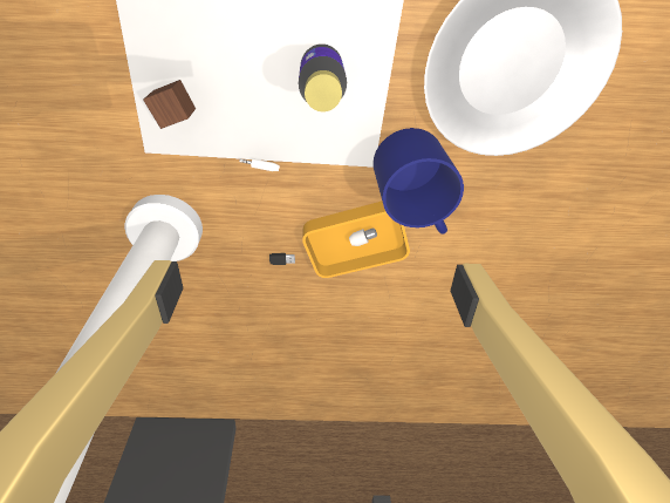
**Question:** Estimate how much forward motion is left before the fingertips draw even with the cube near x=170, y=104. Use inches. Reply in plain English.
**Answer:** The forward offset of the cube near x=170, y=104 from the gripper's fingertips along the gripper's pointing direction is 11.1 in.

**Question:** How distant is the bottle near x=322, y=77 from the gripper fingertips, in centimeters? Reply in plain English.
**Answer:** The bottle near x=322, y=77 sits 22.5 cm from the gripper's fingertips.

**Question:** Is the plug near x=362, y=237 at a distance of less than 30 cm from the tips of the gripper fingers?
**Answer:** no

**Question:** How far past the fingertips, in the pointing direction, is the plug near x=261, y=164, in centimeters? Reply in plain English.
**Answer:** The forward offset of the plug near x=261, y=164 from the gripper's fingertips along the gripper's pointing direction is 30.7 cm.

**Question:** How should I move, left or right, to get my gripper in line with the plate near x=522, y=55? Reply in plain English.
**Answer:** For alignment with the plate near x=522, y=55, the direction of travel is right.

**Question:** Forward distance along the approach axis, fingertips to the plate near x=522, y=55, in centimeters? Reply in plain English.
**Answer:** Along the tool axis, the plate near x=522, y=55 sits beyond the tool tip by 31.5 cm.

